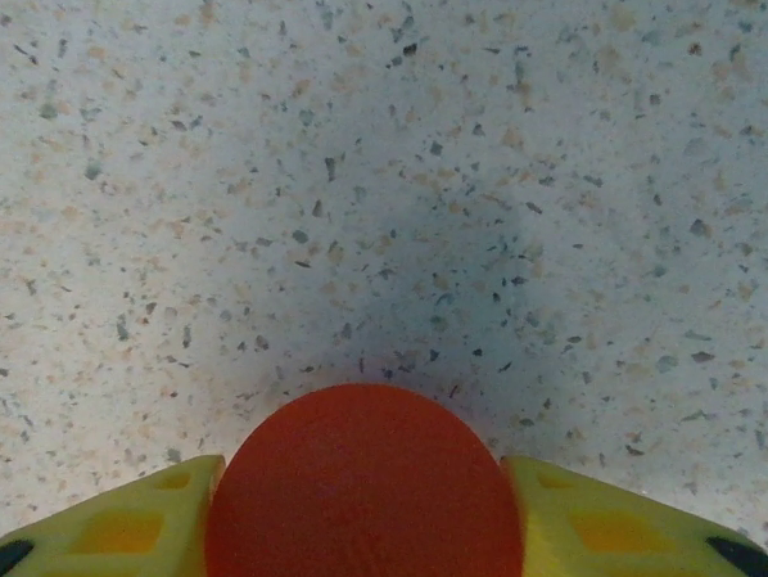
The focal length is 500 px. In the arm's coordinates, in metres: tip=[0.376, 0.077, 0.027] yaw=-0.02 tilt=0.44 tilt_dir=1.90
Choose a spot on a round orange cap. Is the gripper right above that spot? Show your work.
Round orange cap: pixel (365, 483)
Going straight down, the gripper lands at: (366, 487)
Offset right in the picture ≈ 0.002 m
Offset up in the picture ≈ 0.007 m
Picture right, in the arm's axes = (cos(yaw), sin(yaw)) = (cos(-0.02), sin(-0.02)) = (1.000, -0.020)
Picture up, in the arm's axes = (-sin(yaw), cos(yaw)) = (0.020, 1.000)
Move = offset right × picture right + offset up × picture up = 0.002 × (1.000, -0.020) + 0.007 × (0.020, 1.000) = (0.002, 0.007) m
Target = tip + move = (0.376, 0.077) + (0.002, 0.007) = (0.378, 0.084) m
Distance to move = √(0.002² + 0.007²) = 0.007 m
Lined up (within 0.02 m)? 0.007 < 0.02, so yes
